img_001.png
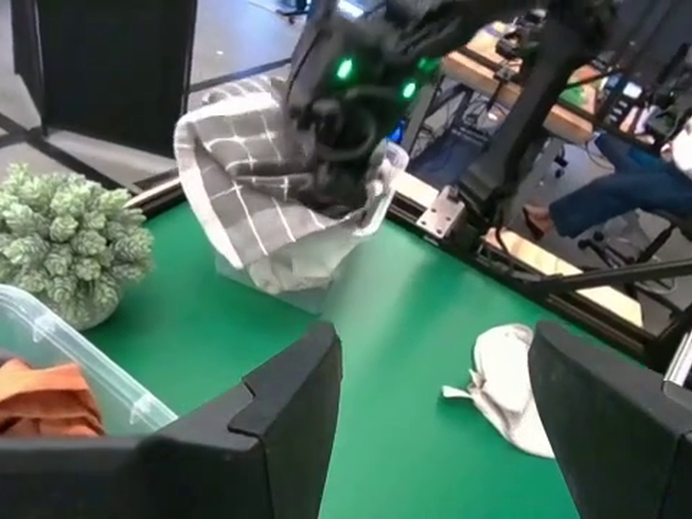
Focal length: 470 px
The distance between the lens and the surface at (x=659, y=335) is 70.9 cm.
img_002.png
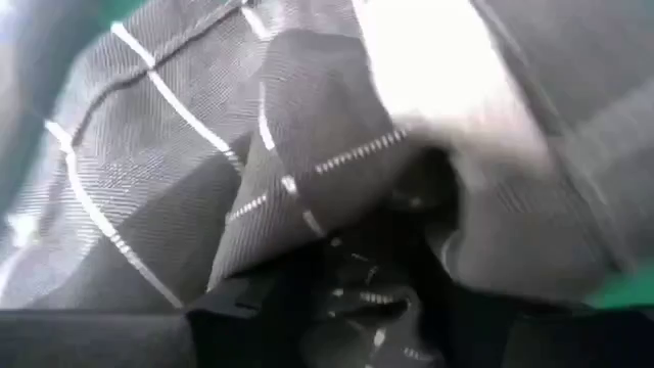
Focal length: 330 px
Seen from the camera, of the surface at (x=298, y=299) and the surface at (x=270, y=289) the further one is the surface at (x=298, y=299).
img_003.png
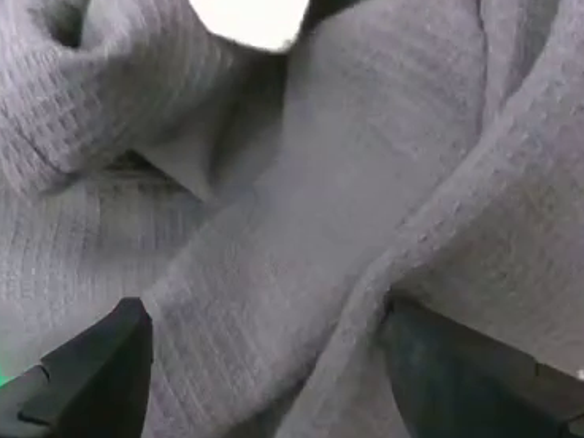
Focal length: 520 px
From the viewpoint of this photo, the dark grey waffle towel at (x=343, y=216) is 12.1 cm away.
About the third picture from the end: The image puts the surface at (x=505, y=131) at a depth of 66.2 cm.
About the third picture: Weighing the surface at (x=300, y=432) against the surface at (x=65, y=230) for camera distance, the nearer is the surface at (x=300, y=432).
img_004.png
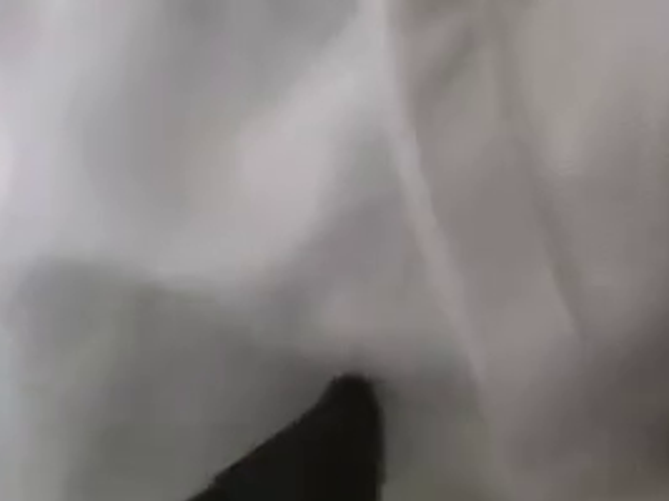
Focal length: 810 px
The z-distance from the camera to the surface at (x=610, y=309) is 9.7 cm.
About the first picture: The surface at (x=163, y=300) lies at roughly 53.3 cm from the camera.
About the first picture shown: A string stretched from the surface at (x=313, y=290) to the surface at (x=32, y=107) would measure 214.2 cm.
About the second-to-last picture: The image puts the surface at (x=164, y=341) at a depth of 11.4 cm.
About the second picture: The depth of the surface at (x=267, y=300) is 6.2 cm.
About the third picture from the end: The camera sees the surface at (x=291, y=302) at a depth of 7.7 cm.
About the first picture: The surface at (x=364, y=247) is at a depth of 72.0 cm.
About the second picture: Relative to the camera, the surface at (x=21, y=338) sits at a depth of 3.6 cm.
